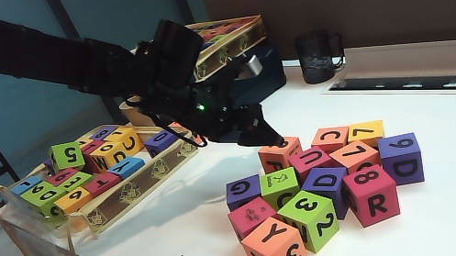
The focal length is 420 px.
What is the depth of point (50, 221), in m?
0.733
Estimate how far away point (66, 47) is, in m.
0.448
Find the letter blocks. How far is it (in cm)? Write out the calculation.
Pixel: (306, 195)
Endpoints: (295, 195), (332, 238)
Size in the image = √((332 − 295)² + (238 − 195)²) = 57 px
Real size ≈ 7.0 cm
Depth = focal length × real size / size in the image = 420 × 7.0 / 57 = 51.6 cm
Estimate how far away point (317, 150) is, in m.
0.613
